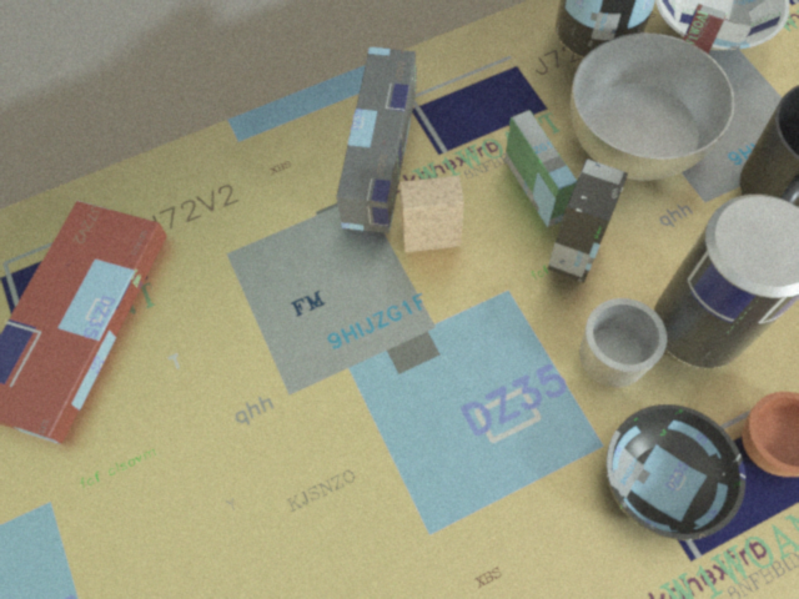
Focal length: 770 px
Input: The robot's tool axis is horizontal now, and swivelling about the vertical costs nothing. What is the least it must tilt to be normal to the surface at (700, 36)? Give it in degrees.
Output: approx. 0 deg
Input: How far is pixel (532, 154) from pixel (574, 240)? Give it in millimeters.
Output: approx. 76 millimetres
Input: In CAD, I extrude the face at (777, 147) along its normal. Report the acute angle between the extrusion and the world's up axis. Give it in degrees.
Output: approx. 89 deg
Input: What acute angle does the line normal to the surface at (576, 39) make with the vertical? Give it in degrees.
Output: approx. 90 deg
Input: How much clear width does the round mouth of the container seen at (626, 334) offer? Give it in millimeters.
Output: approx. 42 millimetres
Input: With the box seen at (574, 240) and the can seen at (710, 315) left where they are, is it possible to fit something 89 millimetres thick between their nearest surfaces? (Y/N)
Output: N
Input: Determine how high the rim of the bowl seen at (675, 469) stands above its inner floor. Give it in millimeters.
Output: approx. 26 millimetres
